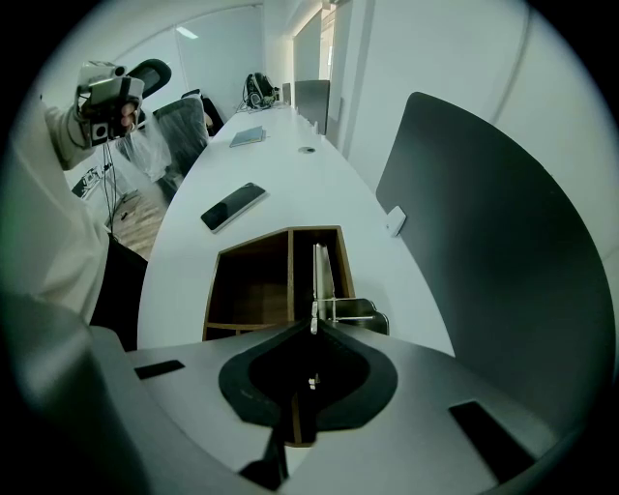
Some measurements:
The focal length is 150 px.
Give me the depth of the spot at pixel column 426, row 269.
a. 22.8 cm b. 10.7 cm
a. 22.8 cm

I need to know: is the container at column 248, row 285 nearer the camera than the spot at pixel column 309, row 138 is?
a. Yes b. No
a. Yes

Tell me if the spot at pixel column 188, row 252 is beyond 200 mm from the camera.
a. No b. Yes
b. Yes

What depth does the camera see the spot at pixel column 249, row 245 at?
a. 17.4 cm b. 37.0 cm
a. 17.4 cm

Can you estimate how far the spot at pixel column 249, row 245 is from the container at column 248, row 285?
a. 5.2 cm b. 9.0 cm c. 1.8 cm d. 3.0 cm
b. 9.0 cm

